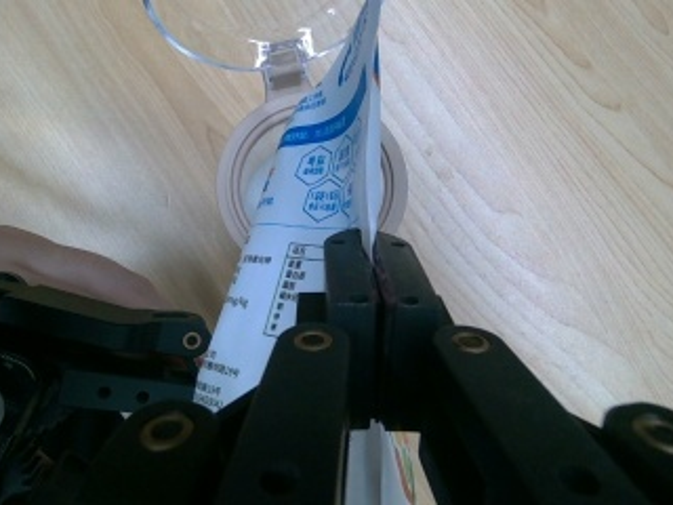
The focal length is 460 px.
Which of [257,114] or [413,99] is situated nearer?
[257,114]

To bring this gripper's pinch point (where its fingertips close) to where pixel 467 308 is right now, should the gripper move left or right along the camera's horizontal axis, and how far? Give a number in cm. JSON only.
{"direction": "right", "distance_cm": 7.4}

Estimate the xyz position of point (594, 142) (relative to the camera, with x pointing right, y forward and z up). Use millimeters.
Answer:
(164, 294, 71)

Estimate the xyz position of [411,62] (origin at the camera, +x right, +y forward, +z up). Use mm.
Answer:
(47, 290, 120)

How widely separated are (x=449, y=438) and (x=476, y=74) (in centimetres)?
27.3

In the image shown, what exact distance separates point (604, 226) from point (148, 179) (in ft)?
0.936

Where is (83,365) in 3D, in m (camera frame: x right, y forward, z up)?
(-0.067, 0.119, -0.030)

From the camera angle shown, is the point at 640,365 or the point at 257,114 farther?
the point at 640,365

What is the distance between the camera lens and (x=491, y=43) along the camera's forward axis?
0.964 ft

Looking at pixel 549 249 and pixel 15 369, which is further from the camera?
pixel 549 249

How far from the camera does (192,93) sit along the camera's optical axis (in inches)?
11.01

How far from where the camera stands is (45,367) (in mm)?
117

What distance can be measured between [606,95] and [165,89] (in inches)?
11.04

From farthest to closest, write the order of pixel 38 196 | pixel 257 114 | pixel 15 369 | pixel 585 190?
1. pixel 585 190
2. pixel 38 196
3. pixel 257 114
4. pixel 15 369

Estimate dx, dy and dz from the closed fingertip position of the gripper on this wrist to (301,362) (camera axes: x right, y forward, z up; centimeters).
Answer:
(-1.1, -4.5, -1.0)

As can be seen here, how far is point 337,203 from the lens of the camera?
0.459ft

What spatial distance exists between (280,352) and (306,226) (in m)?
0.074

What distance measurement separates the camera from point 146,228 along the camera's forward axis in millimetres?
273

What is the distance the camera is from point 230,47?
11.17 inches

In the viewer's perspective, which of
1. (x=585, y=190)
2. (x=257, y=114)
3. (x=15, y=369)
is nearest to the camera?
(x=15, y=369)

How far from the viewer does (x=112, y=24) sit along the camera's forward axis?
279 millimetres

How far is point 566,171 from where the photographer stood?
0.292m

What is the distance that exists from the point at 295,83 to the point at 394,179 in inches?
2.25

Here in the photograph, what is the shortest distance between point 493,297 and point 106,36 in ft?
0.948

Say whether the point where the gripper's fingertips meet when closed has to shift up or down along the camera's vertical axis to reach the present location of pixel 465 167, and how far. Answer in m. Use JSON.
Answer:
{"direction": "up", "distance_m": 0.060}

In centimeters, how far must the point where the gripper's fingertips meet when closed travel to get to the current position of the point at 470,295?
18.8

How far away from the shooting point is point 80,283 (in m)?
0.161
